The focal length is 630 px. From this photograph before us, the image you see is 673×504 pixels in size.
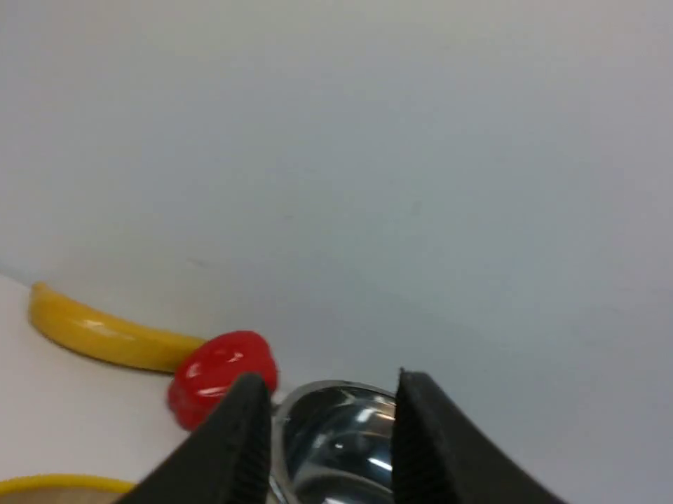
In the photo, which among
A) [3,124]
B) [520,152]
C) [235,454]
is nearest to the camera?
[235,454]

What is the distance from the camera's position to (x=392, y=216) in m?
0.576

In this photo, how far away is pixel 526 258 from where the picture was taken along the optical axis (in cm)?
61.6

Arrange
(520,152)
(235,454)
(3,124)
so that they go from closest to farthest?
(235,454)
(3,124)
(520,152)

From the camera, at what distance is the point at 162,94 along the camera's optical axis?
50.0cm

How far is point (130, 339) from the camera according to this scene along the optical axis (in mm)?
503

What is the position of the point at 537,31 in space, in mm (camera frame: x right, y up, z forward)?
(167, 183, 534)

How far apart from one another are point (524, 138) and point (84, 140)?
37.2 cm

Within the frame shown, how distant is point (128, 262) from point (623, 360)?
1.698 feet

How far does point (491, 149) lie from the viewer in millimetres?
567

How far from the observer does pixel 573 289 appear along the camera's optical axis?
639mm

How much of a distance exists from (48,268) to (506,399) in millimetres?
473

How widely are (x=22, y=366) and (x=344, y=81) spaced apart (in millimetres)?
330

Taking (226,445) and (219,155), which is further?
(219,155)

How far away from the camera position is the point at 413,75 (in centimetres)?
53.2

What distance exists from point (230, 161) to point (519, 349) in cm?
35.4

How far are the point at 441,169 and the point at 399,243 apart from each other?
0.077m

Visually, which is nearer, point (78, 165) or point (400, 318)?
point (78, 165)

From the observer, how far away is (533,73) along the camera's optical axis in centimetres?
54.7

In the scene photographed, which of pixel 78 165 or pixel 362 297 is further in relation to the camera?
pixel 362 297

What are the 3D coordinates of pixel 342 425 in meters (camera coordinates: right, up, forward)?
(0.005, -0.144, 0.522)

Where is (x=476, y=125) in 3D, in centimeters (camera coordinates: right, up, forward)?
(12.2, 11.0, 55.6)

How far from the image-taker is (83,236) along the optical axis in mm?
533
